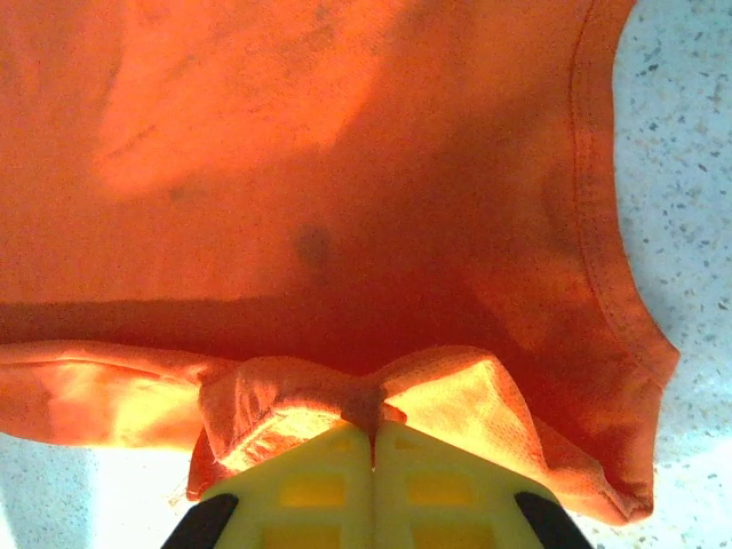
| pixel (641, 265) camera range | 172 millimetres |
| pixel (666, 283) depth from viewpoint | 170 millimetres |
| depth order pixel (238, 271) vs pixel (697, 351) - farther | pixel (238, 271) |
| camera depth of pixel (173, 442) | 284 millimetres |
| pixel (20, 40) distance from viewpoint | 273 millimetres |
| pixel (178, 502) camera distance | 312 millimetres |
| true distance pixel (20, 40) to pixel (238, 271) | 204 millimetres |
